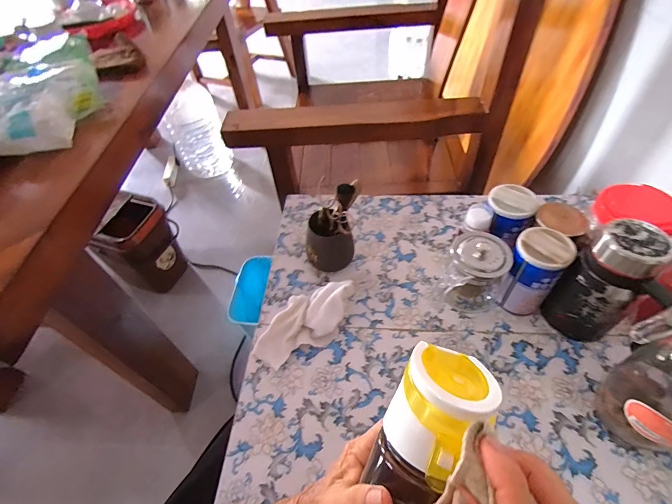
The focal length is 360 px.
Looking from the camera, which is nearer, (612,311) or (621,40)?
(612,311)

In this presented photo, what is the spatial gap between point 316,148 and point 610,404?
915mm

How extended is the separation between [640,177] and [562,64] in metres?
0.302

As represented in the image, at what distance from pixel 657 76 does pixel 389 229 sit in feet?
1.551

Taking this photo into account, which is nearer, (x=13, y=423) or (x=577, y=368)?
(x=577, y=368)

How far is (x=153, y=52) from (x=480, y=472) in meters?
0.970

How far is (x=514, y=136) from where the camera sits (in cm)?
93.2

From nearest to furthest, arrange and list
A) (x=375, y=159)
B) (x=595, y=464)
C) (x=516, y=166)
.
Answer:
(x=595, y=464)
(x=516, y=166)
(x=375, y=159)

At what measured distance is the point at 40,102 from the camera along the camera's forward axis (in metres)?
0.571

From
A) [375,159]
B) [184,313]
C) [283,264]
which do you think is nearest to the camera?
[283,264]

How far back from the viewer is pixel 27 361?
104.5cm

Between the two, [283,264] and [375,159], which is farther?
[375,159]

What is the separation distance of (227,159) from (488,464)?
169.8cm

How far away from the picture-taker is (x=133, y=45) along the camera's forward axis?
78.4 centimetres

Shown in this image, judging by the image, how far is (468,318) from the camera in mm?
525

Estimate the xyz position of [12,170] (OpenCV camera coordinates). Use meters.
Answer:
(-0.492, -0.124, 0.542)

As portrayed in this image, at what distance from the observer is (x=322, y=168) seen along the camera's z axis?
98.6 centimetres

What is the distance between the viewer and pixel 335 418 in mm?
446

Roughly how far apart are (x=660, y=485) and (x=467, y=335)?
24.3 centimetres

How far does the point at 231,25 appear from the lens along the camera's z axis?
149.3 centimetres

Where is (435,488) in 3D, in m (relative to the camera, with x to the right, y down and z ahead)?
(0.057, 0.134, 0.202)

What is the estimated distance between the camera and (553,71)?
763 millimetres

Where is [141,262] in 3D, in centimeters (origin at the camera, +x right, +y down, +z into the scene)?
(-61.9, 3.2, 112.9)
